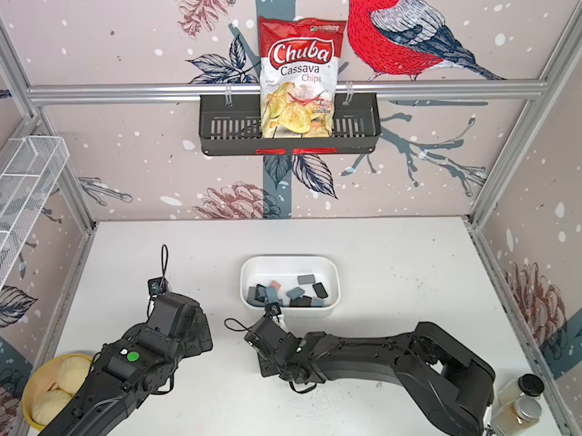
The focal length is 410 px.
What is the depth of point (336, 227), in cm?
125.1
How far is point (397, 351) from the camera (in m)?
0.548
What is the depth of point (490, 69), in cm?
94.4
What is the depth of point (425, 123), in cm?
106.1
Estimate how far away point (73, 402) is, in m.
0.495
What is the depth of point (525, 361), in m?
0.947
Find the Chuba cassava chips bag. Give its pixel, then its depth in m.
(298, 92), 0.867 m
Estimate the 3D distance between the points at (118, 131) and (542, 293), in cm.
113.9
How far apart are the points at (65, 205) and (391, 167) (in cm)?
94.6
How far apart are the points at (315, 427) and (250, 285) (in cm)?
37.8
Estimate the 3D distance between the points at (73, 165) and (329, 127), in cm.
71.3
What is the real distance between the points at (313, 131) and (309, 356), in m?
0.487
